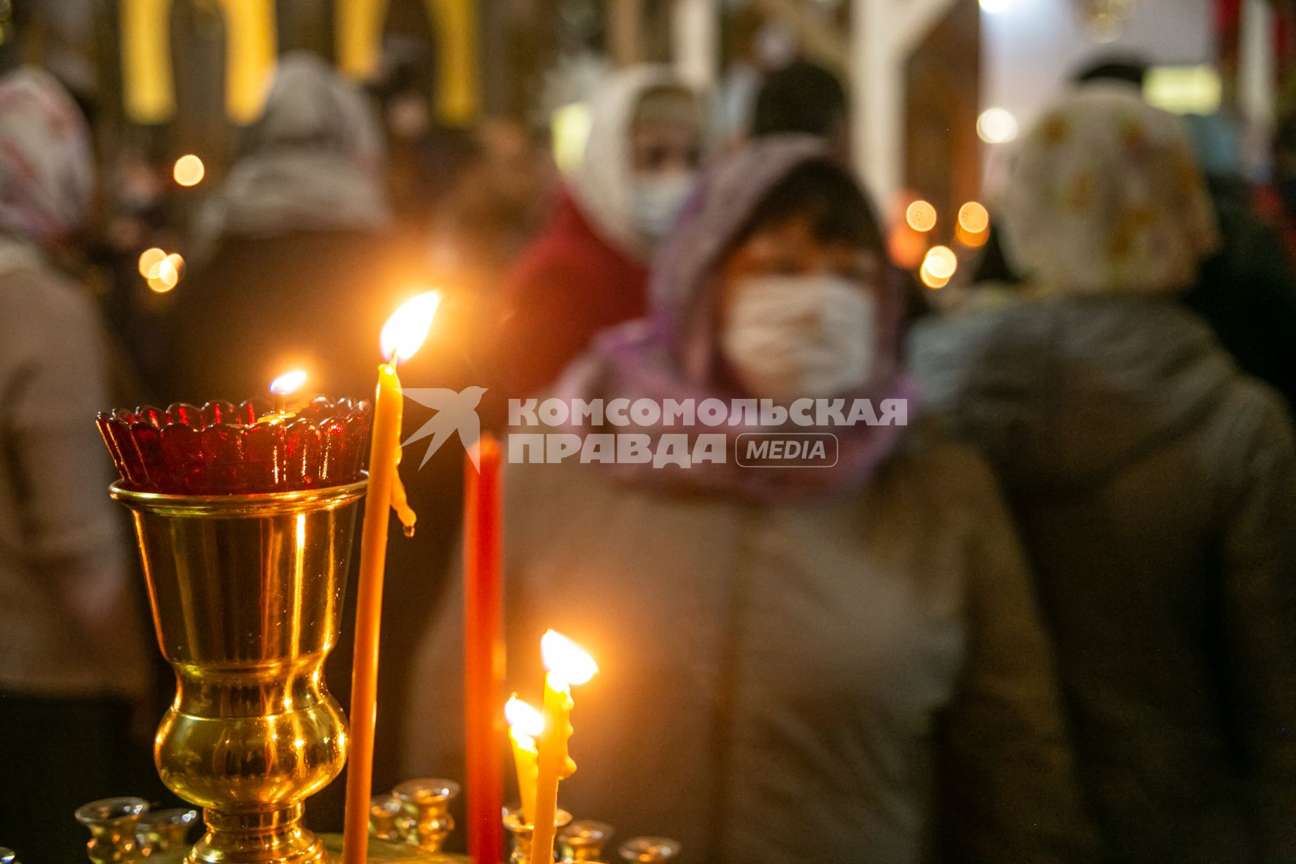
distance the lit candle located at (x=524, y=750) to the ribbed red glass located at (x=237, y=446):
141 millimetres.
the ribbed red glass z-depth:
627 millimetres.
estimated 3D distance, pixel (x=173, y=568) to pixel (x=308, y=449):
60 millimetres.
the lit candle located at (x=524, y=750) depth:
651 millimetres.
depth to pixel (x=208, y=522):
630 millimetres.
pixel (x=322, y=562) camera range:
646 millimetres.
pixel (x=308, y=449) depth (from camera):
632 millimetres.
